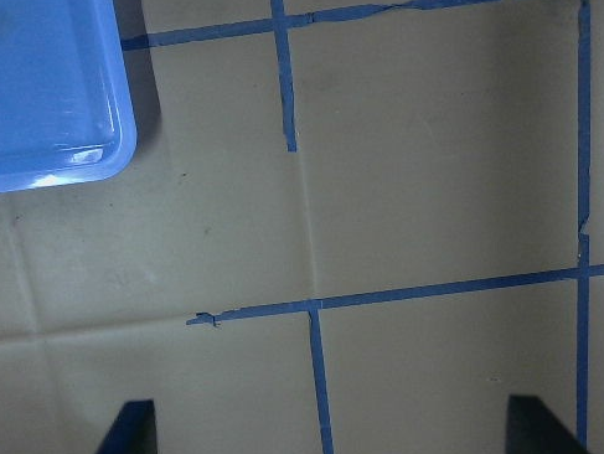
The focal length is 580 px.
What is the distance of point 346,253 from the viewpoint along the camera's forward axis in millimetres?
500

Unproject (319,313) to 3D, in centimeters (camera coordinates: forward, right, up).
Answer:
(51.6, 1.5, -7.6)

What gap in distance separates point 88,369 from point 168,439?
0.101m

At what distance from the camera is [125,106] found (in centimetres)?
42.9

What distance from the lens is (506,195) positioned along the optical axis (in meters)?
0.490

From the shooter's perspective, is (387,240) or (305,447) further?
(305,447)

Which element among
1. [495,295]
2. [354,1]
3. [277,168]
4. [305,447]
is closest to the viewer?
[354,1]

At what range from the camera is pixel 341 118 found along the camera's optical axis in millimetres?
466

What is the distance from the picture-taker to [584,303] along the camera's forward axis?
521 mm

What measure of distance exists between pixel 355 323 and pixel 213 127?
0.696 ft

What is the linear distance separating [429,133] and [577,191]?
0.137 meters

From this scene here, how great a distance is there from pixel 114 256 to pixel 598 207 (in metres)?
0.414

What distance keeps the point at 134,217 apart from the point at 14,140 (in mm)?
114

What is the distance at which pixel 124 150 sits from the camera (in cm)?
43.7

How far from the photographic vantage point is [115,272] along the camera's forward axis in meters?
0.499

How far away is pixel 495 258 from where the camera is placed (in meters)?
0.506

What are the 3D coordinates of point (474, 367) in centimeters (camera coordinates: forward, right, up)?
(53.7, 15.7, -12.8)

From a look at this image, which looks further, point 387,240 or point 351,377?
point 351,377

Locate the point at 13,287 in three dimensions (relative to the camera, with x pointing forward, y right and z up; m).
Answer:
(0.500, -0.253, -0.053)

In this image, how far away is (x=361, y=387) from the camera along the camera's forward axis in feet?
1.769

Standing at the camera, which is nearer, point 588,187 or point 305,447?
point 588,187

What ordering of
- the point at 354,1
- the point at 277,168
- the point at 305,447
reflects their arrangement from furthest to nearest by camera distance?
the point at 305,447 > the point at 277,168 > the point at 354,1

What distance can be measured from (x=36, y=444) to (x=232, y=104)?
37.3cm
